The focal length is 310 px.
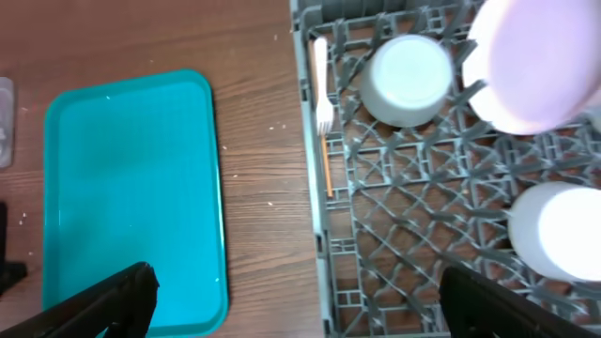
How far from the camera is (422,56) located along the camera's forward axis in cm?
36.6

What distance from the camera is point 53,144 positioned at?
0.524m

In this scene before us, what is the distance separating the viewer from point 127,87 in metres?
0.520

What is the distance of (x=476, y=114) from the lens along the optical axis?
421mm

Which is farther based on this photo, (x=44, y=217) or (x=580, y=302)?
(x=44, y=217)

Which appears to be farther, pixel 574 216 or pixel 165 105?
pixel 165 105

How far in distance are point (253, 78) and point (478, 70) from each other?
1.073ft

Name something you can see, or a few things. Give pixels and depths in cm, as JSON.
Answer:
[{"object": "pink plate", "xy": [535, 65], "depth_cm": 33.7}, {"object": "wooden stick", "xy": [326, 164], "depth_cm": 43.7}, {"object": "white bowl", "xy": [408, 80], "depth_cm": 36.6}, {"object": "white fork", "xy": [322, 84], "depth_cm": 43.8}]

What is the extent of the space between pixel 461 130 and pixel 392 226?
0.165 meters

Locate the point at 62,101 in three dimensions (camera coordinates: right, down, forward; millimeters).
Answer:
(-415, -116, 531)

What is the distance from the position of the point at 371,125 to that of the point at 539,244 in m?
0.238

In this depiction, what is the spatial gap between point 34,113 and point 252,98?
1.341ft

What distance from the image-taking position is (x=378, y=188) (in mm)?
440

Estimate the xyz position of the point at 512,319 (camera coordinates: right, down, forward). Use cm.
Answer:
(4.6, 3.3, 6.5)

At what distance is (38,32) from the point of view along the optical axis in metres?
0.572

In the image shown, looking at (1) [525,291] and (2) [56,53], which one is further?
(2) [56,53]

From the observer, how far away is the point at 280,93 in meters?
0.489

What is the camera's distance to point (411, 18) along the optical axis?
46.6cm
